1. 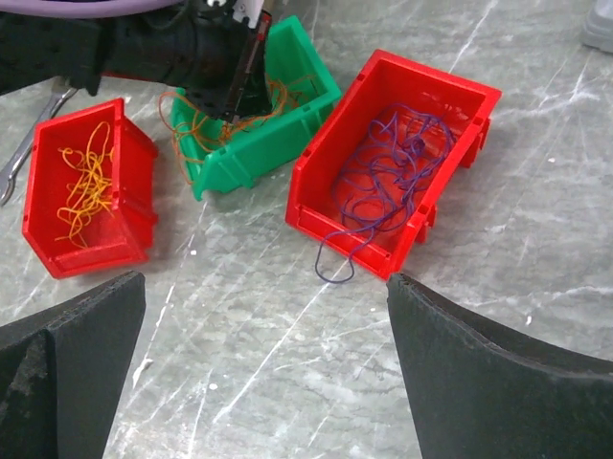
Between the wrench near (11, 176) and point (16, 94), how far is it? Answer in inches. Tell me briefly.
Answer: Roughly 6.1 inches in a straight line.
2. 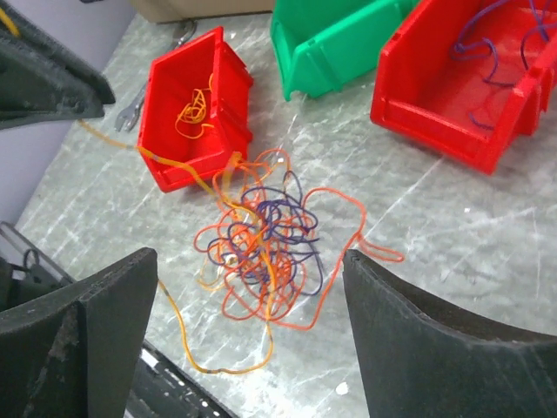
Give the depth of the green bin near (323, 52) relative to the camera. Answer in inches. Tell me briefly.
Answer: It's 14.8 inches away.
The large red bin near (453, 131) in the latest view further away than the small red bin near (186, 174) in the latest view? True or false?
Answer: false
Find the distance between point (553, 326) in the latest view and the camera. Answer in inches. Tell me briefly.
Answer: Looks like 10.5 inches.
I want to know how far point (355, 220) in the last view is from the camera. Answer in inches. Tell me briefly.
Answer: I'd estimate 14.4 inches.
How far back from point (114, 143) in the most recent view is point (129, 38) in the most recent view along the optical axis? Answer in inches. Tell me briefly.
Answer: Looks like 4.7 inches.
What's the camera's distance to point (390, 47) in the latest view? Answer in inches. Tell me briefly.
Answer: Roughly 12.7 inches from the viewpoint.
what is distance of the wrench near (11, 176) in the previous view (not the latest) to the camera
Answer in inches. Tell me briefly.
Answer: Roughly 21.7 inches.
